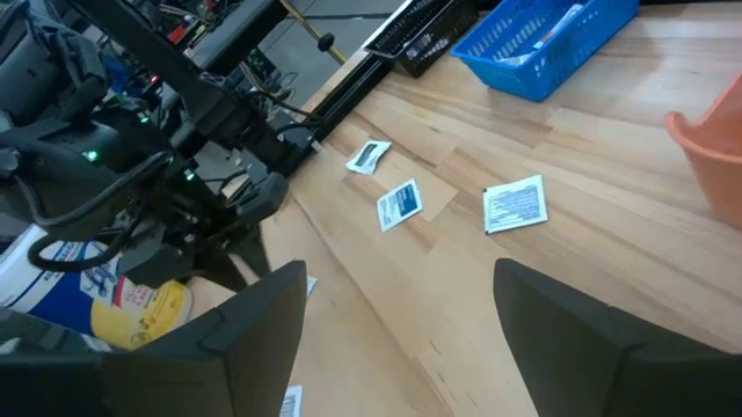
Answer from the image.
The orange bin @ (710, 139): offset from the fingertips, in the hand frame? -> 18.3 cm right; 2.0 cm up; 11.6 cm forward
